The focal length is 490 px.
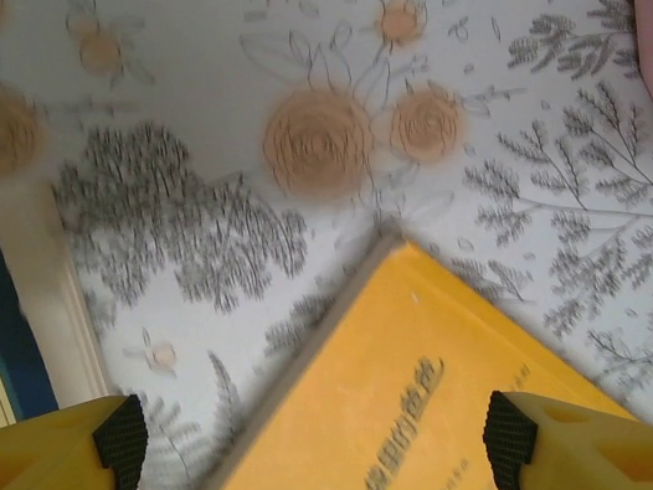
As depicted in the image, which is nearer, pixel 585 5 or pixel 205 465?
pixel 205 465

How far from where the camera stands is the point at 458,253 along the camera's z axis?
19.0 centimetres

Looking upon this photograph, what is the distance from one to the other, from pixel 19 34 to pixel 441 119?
0.477 feet

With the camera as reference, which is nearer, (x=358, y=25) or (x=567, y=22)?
(x=358, y=25)

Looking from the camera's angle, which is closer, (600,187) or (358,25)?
(358,25)

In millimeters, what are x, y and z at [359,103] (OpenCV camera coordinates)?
(12, -51, 175)

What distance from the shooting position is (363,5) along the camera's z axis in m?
0.171

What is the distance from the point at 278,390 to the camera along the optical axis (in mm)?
171

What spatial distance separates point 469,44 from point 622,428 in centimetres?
15.0

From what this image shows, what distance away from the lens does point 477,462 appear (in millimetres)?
184

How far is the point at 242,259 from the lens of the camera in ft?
0.555

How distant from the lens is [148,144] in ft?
0.517

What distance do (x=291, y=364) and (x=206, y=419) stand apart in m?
0.036

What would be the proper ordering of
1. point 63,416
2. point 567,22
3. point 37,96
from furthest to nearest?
point 567,22
point 37,96
point 63,416

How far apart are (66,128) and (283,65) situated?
0.075 meters

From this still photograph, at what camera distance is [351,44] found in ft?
0.563

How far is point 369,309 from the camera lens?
167 millimetres

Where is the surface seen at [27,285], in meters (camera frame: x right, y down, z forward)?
(-0.077, 0.011, 0.121)

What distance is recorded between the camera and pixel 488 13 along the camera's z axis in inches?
7.23

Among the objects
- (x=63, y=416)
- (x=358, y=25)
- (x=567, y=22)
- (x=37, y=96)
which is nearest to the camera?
(x=63, y=416)

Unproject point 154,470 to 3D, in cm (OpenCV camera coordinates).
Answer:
(-6.1, 8.0, 16.8)

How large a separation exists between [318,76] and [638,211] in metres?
0.149

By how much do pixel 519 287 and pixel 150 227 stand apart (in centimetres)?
14.4
